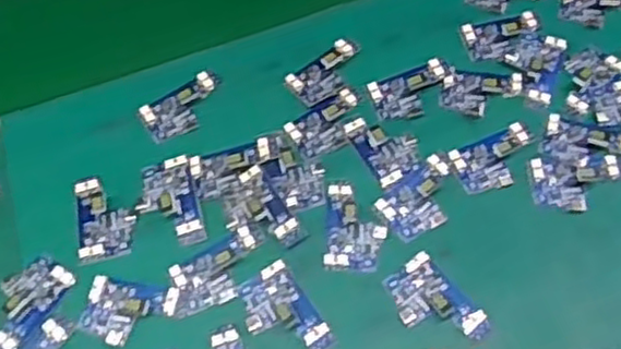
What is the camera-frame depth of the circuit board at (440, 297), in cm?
42.1
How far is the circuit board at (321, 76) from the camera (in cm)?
52.2
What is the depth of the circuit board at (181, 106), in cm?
51.4
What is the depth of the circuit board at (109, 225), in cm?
46.8
